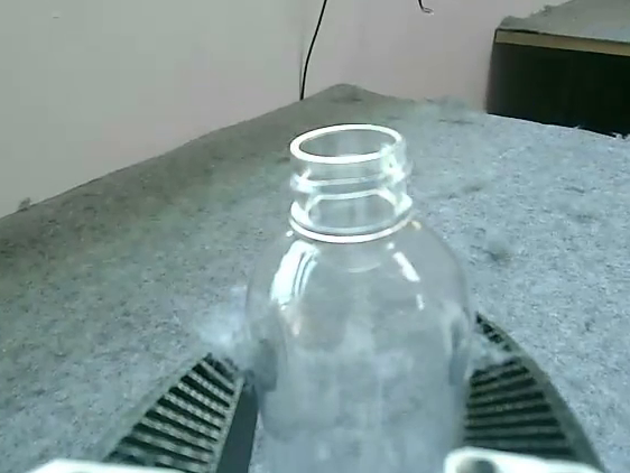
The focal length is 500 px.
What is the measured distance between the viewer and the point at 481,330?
10.9 cm

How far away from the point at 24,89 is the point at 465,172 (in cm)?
40.3

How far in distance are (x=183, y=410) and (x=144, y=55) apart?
19.09 inches

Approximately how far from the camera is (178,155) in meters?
0.56

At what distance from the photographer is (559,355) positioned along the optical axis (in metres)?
0.29

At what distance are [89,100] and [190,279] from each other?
0.767ft

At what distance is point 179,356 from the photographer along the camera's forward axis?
0.30 metres

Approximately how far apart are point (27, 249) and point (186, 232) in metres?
0.13

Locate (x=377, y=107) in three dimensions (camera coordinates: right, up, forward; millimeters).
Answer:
(81, 168, 664)

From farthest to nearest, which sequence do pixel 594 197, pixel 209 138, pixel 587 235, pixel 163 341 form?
pixel 209 138
pixel 594 197
pixel 587 235
pixel 163 341

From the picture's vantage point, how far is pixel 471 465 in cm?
7.7

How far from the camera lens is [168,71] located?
534 millimetres

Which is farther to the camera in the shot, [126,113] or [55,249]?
[126,113]

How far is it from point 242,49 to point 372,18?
26.0 cm

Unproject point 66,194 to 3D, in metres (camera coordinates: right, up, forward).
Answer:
(-0.241, 0.041, 0.487)

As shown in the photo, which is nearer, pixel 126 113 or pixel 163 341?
pixel 163 341

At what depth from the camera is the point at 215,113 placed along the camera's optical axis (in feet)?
1.97

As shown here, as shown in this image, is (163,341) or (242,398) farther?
(163,341)

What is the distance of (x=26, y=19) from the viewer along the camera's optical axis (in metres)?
0.41

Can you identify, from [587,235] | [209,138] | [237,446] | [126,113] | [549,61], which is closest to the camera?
[237,446]

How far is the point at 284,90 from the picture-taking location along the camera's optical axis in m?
0.68

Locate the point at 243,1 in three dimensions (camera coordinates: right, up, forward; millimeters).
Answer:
(-81, 267, 582)

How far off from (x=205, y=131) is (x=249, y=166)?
4.26 inches
